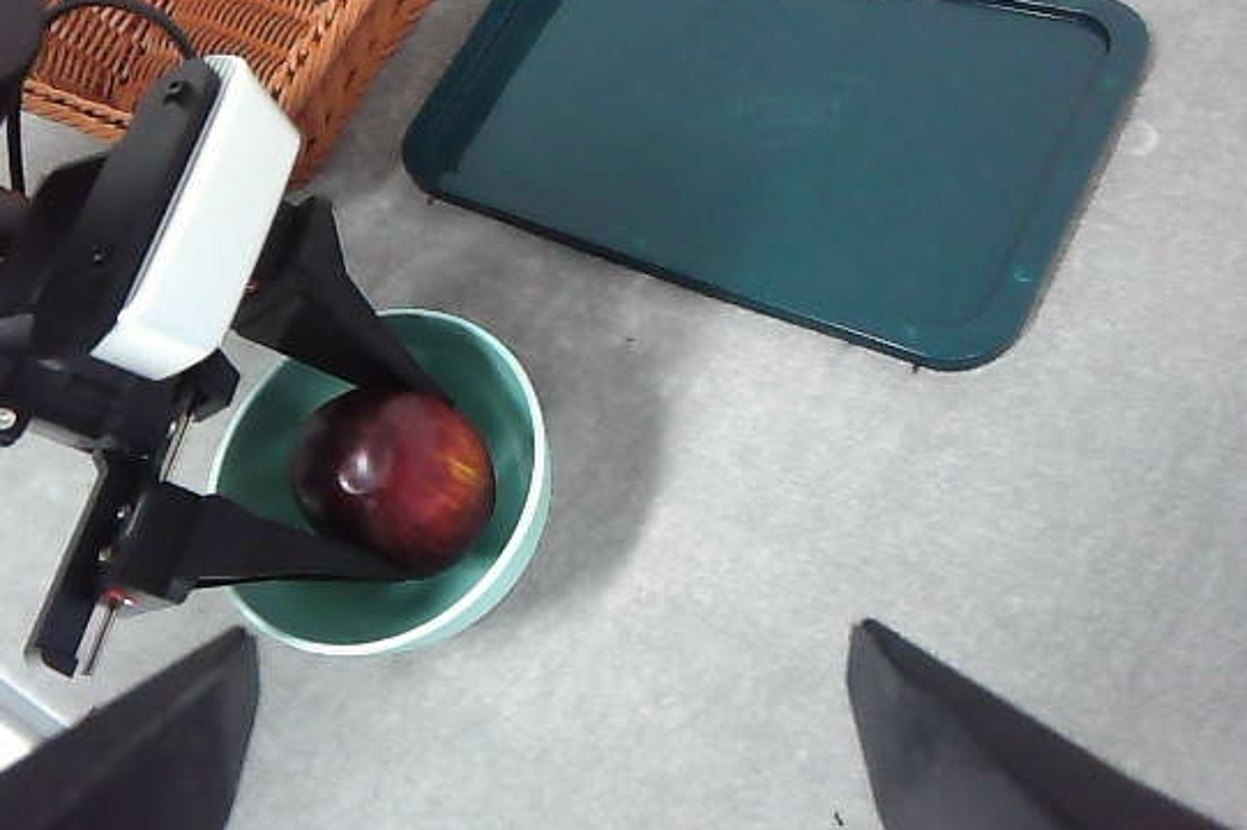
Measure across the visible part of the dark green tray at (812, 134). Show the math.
Real size: about 27.0 cm
Edge pixels: (486, 6), (1083, 205)
Apparent size = sqrt((1083 - 486)^2 + (205 - 6)^2) = 629 px
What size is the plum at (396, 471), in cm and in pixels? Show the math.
Real size: about 6.4 cm
Edge pixels: (305, 436), (492, 508)
Apparent size = sqrt((492 - 305)^2 + (508 - 436)^2) = 200 px
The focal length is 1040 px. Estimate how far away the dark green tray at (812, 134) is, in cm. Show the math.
Depth = focal length * real size / apparent size = 1040 * 27.0 / 629 = 44.6 cm
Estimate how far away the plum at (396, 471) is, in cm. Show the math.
Depth = focal length * real size / apparent size = 1040 * 6.4 / 200 = 33.3 cm
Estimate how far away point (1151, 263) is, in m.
0.352
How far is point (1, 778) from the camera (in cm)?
8.7
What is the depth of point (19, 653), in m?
0.413
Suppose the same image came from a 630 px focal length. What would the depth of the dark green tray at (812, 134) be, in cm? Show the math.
Depth = focal length * real size / apparent size = 630 * 27.0 / 629 = 27.0 cm
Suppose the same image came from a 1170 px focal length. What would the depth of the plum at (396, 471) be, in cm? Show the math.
Depth = focal length * real size / apparent size = 1170 * 6.4 / 200 = 37.4 cm
